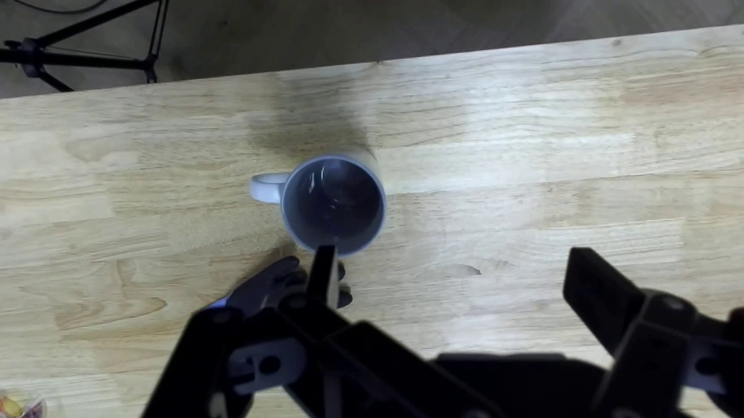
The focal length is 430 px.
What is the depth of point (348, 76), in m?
0.429
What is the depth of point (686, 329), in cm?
10.4
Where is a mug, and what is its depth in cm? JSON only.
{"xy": [329, 195], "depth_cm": 45.6}
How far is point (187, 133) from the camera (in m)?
0.451
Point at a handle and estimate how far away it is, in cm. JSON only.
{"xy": [267, 183], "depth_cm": 35.8}
